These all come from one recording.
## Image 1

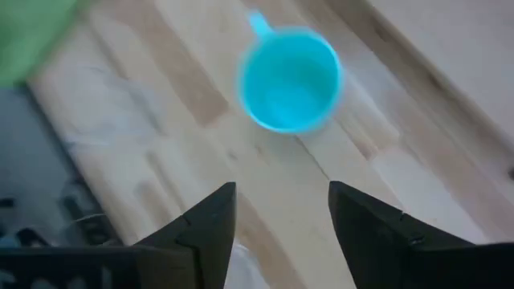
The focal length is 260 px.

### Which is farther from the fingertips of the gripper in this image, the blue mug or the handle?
handle

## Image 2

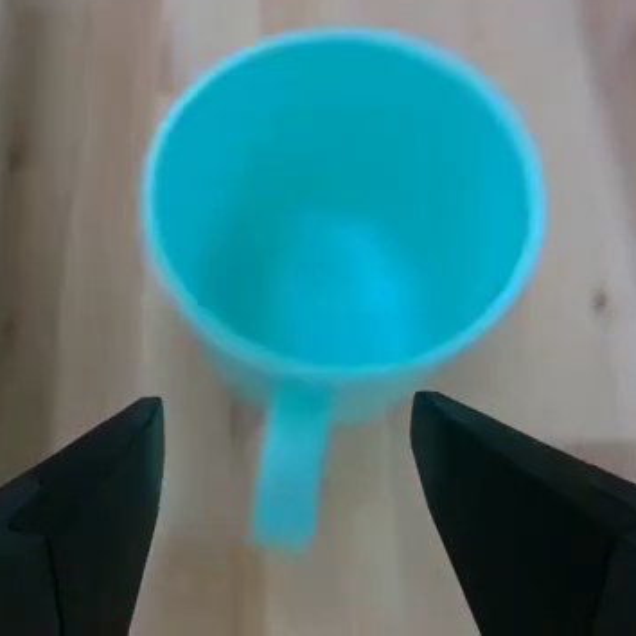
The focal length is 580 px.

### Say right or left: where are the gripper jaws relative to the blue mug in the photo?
left

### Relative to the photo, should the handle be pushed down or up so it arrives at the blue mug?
up

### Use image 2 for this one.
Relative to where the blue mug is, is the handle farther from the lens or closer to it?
closer

